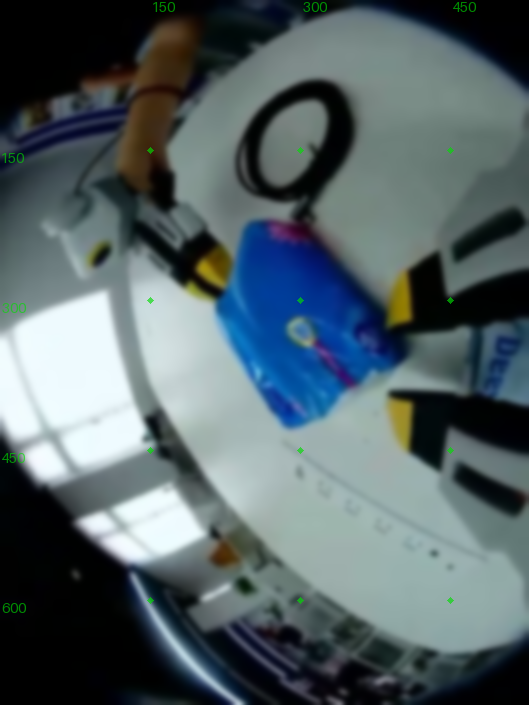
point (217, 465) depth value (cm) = 63
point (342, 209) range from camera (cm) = 14
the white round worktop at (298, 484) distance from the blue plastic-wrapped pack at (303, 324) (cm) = 25
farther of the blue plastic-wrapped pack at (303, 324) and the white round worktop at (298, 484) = white round worktop
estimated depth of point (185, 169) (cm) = 29
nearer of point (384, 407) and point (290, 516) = point (384, 407)
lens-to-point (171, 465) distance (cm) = 244
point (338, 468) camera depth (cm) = 22
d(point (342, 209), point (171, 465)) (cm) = 304
